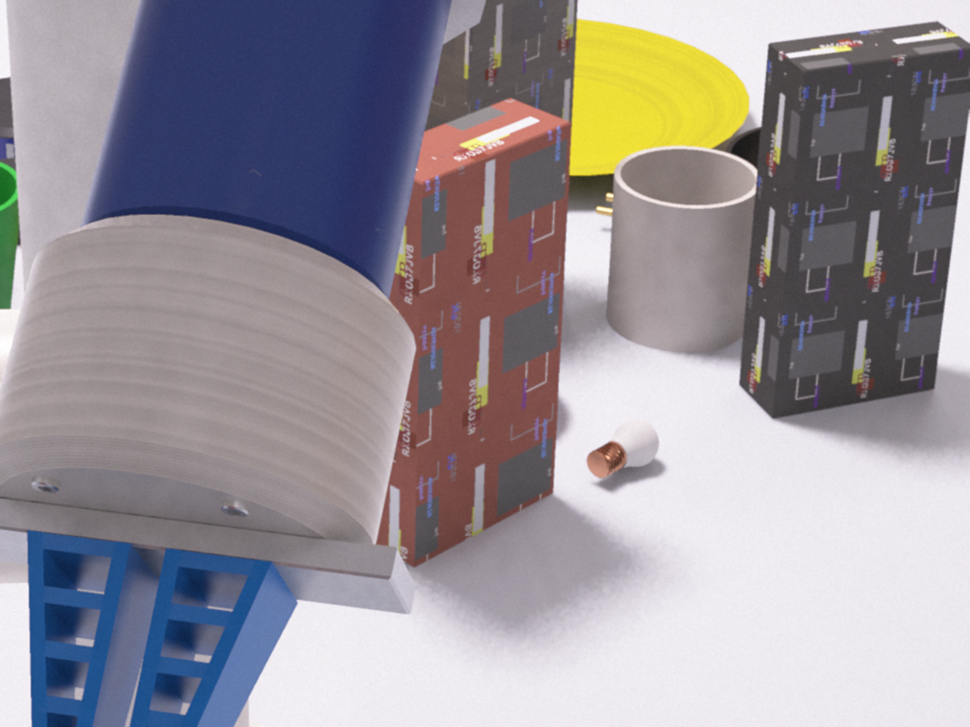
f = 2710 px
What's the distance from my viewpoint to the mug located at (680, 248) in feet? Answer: 4.5 feet
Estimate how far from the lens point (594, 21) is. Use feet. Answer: 5.7 feet
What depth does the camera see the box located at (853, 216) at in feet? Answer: 4.2 feet
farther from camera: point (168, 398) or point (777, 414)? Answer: point (777, 414)
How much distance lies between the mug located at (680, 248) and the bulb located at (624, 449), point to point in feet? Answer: 0.5 feet
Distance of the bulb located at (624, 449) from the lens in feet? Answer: 4.2 feet
